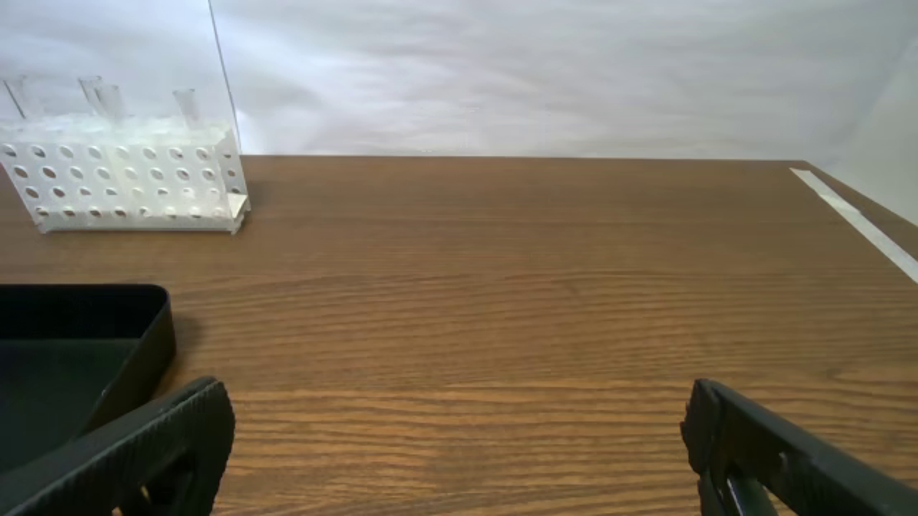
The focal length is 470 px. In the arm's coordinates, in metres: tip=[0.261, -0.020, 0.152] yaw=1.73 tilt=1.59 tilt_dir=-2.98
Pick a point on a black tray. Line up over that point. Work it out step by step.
Black tray: at (88, 334)
Spot straight below the gripper: below the picture
Offset right in the picture ~ -0.266 m
Offset up in the picture ~ 0.161 m
Picture right, in the arm's axes = (cos(yaw), sin(yaw)) = (cos(1.73), sin(1.73)) = (-0.159, 0.987)
Picture up, in the arm's axes = (-sin(yaw), cos(yaw)) = (-0.987, -0.159)
Move = offset right * picture right + offset up * picture up = -0.266 * (-0.159, 0.987) + 0.161 * (-0.987, -0.159) = (-0.117, -0.288) m
New position = tip + move = (0.261, -0.020) + (-0.117, -0.288) = (0.144, -0.308) m
Distance to move = sqrt((-0.117)**2 + (-0.288)**2) = 0.311 m
Lined up before the move (within 0.02 m)? 0.311 >= 0.02, so no
